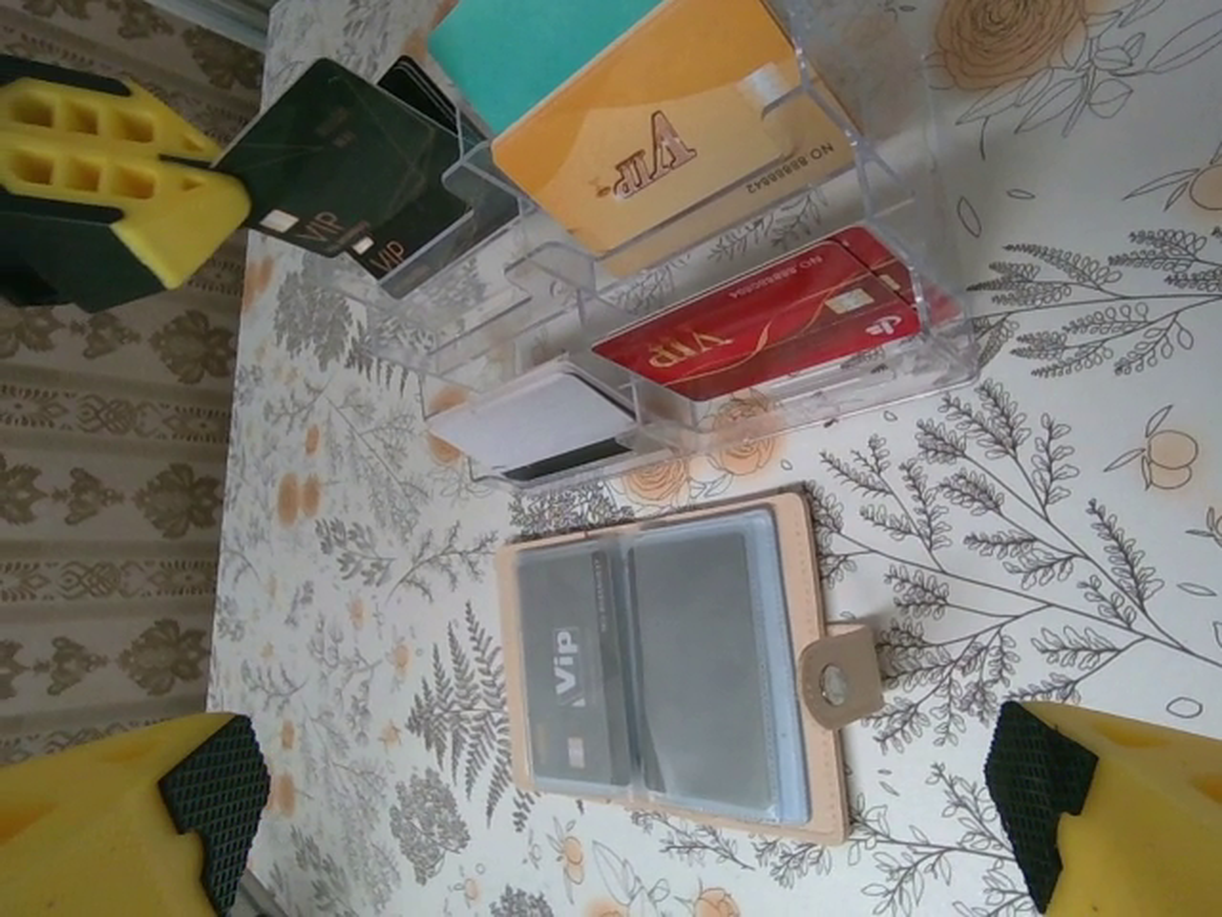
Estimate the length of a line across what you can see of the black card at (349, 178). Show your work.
Actual size ≈ 6.2 cm
Edge pixels: (257, 120), (436, 233)
Size in the image = √((436 − 257)² + (233 − 120)²) = 212 px
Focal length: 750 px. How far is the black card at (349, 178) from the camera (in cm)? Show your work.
Depth = focal length × actual size ÷ size in the image = 750 × 6.2 ÷ 212 = 21.9 cm
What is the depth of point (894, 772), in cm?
20.8
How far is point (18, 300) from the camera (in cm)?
23.7
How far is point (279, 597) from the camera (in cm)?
53.7
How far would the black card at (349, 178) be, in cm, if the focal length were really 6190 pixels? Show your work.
Depth = focal length × actual size ÷ size in the image = 6190 × 6.2 ÷ 212 = 181.0 cm
